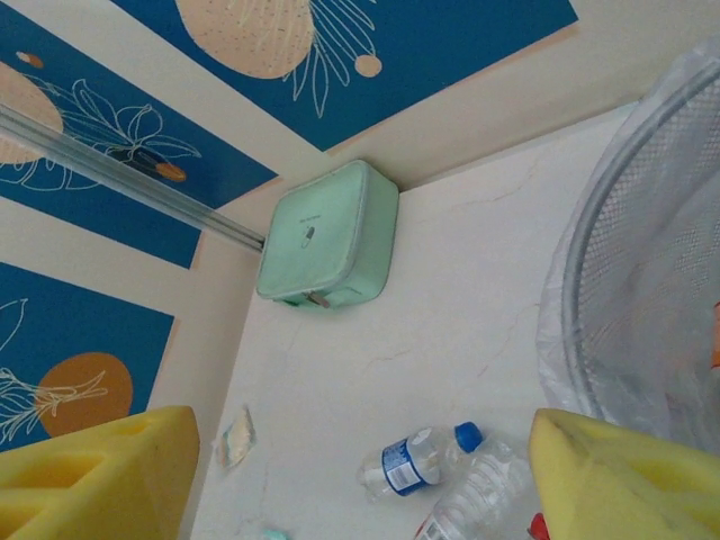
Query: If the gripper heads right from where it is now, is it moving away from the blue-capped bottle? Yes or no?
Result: no
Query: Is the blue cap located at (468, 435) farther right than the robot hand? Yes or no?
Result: yes
